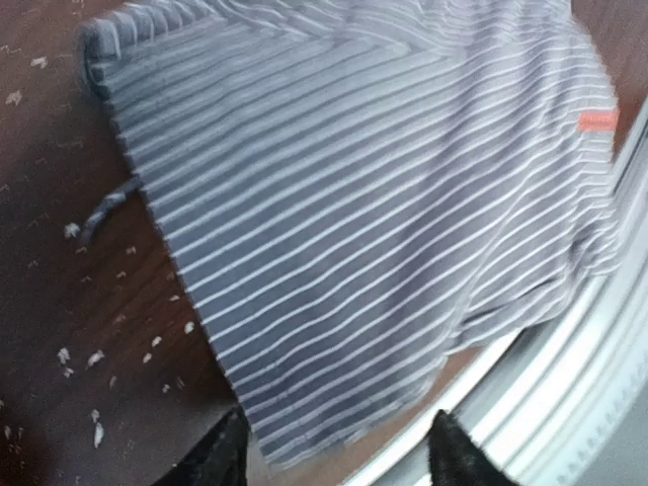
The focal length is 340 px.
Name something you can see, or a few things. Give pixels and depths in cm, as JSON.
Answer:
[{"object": "metal rail", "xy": [567, 404], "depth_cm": 15.5}]

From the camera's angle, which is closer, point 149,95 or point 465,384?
point 149,95

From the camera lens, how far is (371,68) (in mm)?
124

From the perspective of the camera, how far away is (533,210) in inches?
5.49

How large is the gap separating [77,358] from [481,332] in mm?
172

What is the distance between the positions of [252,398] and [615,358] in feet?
0.72

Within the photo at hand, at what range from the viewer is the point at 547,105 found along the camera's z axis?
0.14 m

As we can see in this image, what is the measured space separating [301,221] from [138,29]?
4.23 inches

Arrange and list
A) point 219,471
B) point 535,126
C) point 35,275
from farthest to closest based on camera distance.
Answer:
point 535,126
point 35,275
point 219,471

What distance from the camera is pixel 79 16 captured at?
97mm

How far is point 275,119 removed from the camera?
0.12 meters

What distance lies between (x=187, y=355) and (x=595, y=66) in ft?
0.90

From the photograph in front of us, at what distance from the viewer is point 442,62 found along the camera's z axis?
0.13 m

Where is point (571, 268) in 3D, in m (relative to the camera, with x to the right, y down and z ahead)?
(0.128, 0.009, 0.153)

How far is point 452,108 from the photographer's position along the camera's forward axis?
13.2cm

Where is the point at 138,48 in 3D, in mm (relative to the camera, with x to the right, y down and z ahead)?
(-79, -82, 105)

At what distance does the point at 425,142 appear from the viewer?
0.13m

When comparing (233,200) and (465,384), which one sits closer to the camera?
(233,200)
